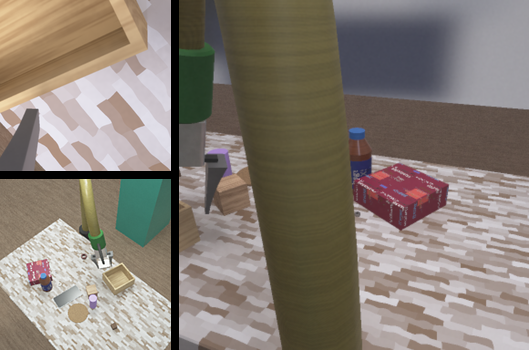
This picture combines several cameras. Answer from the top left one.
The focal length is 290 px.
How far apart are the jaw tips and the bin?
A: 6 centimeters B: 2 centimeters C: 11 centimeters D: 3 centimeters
C: 11 centimeters

